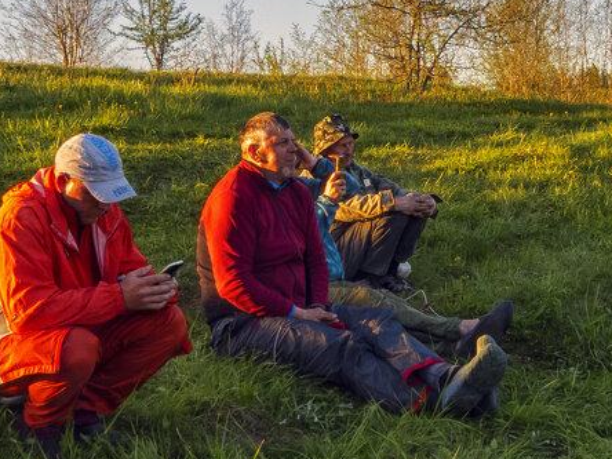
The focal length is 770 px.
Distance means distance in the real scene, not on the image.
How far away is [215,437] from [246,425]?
218 mm

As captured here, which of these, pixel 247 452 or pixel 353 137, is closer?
pixel 247 452

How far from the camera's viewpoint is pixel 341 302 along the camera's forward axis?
4998mm

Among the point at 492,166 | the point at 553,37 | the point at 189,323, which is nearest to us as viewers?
the point at 189,323

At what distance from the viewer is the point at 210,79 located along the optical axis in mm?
17687

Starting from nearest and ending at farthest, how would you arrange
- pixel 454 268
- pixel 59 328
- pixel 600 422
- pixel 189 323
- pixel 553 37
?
pixel 59 328, pixel 600 422, pixel 189 323, pixel 454 268, pixel 553 37

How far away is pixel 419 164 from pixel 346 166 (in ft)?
14.2

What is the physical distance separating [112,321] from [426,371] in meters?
1.54

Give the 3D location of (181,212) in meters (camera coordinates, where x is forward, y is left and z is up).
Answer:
(7.72, 1.20, 0.20)

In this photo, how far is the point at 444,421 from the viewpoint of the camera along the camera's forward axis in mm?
3641

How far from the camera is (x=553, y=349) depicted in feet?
16.0

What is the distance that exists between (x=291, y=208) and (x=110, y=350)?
1.51m

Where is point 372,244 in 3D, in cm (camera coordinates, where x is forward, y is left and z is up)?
(553, -49, -9)

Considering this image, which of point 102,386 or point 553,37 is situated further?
point 553,37

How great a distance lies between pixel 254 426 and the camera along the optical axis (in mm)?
3685

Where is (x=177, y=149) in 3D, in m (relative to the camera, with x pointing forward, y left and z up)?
(10.36, 1.69, 1.10)

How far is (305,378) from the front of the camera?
4.16 meters

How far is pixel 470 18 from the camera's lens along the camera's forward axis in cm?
1838

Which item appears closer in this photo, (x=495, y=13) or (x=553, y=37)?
(x=495, y=13)

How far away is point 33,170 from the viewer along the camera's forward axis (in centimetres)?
870

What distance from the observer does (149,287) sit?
3.17 metres

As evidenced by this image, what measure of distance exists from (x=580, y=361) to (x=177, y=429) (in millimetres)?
2465

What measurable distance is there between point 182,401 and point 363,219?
226 centimetres
